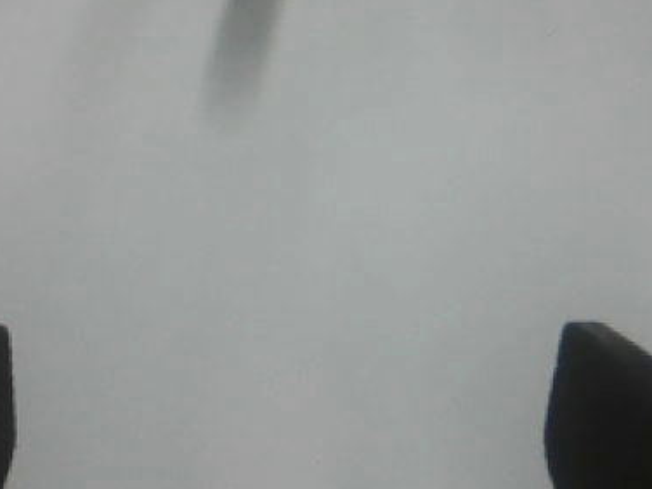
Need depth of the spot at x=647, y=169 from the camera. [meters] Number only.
0.451

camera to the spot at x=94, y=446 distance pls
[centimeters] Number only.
35.2

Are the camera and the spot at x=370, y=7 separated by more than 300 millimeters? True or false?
True.

